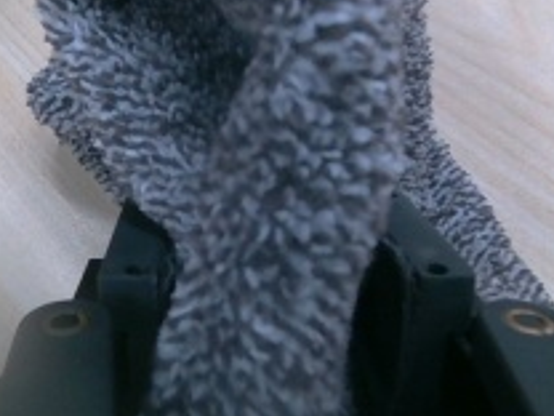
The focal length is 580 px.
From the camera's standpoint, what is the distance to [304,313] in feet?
0.232

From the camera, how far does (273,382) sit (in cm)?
7.1

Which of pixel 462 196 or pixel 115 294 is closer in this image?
pixel 115 294

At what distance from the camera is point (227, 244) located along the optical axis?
0.074m

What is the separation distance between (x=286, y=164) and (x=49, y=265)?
72mm

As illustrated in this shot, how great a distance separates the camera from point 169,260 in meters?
0.083

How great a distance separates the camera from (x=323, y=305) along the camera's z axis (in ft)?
0.233

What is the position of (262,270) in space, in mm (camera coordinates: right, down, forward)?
(-2, 8, 72)

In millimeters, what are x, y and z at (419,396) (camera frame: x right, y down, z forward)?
(18, 25, 79)

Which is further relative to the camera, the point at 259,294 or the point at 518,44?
the point at 518,44

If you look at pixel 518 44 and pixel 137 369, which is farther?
pixel 518 44

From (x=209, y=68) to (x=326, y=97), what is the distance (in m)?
0.031

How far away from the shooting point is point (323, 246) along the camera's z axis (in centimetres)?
7.0

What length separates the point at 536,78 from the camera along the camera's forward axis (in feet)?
0.477

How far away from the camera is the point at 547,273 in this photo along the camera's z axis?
126mm

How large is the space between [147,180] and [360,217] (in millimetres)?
35

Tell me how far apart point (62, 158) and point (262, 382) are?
0.081 m

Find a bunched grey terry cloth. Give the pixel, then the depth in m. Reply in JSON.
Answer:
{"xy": [259, 73], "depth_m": 0.071}
